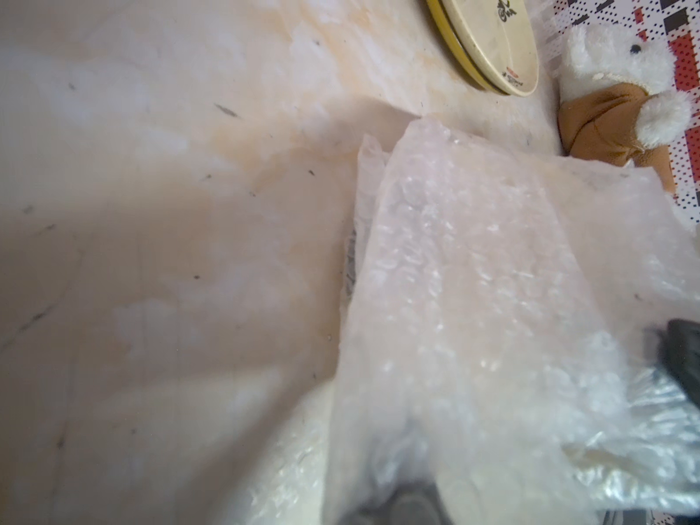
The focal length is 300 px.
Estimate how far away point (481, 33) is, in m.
0.23
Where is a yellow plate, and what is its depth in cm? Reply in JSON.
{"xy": [493, 29], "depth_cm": 24.4}
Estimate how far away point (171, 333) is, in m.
0.08
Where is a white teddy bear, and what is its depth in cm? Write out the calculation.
Position in the image: (624, 113)
Opposite edges: (560, 90), (689, 118)
Apparent span = sqrt((689 - 560)**2 + (118 - 90)**2) = 132 px
Actual span ~ 14.6 cm
Depth = focal length * actual span / apparent span = 300 * 14.6 / 132 = 33.2 cm
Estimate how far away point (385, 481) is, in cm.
6.6
